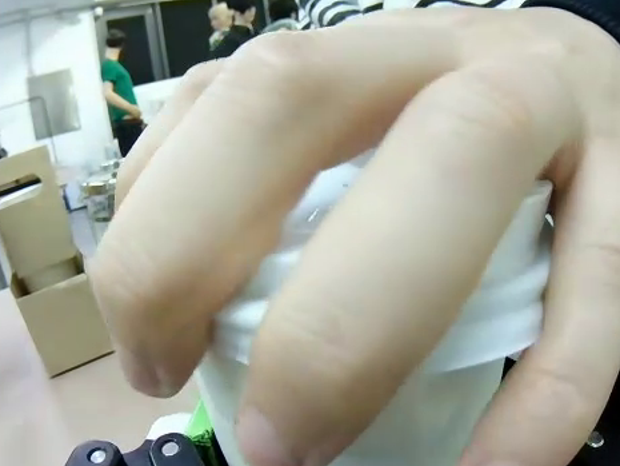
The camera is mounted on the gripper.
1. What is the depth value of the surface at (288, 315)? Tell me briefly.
Maybe 6.3 centimetres.
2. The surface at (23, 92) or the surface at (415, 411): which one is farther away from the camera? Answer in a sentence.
The surface at (23, 92) lies farther out.
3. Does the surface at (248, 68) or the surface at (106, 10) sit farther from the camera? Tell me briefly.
The surface at (106, 10), I'd say.
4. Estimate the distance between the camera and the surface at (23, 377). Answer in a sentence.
It's roughly 45.1 centimetres from the lens.
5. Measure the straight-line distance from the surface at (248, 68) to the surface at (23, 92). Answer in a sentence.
My estimate is 637.5 centimetres.
